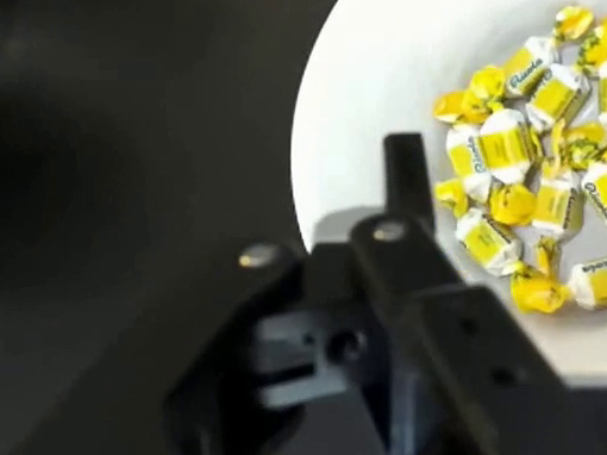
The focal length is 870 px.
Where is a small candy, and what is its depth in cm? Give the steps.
Location: (493, 243)
Endpoints: (464, 216), (517, 269)
Apparent size = sqrt((517 - 464)^2 + (269 - 216)^2) = 75 px
Actual size: about 2.6 cm
Depth = focal length * actual size / apparent size = 870 * 2.6 / 75 = 30.2 cm
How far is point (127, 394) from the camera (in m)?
0.091
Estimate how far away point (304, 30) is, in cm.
38.9
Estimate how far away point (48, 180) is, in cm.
44.2
